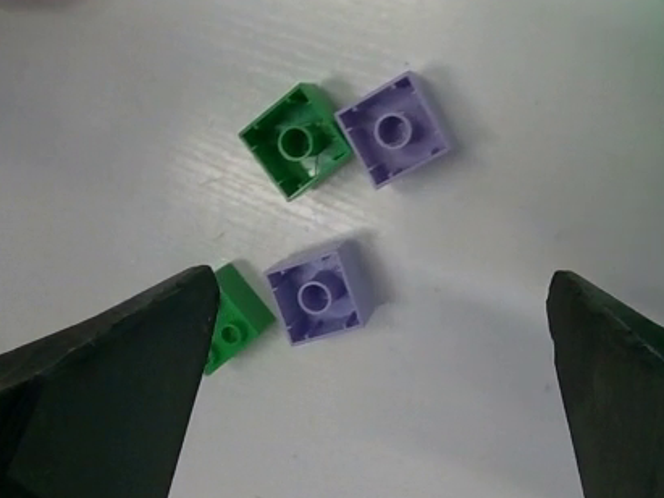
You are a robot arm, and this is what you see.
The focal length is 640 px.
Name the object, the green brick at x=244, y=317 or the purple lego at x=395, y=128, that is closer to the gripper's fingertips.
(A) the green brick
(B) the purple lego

B

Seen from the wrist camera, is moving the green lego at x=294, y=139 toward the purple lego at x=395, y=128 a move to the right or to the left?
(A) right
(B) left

A

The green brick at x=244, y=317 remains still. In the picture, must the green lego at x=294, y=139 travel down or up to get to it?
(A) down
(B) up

A

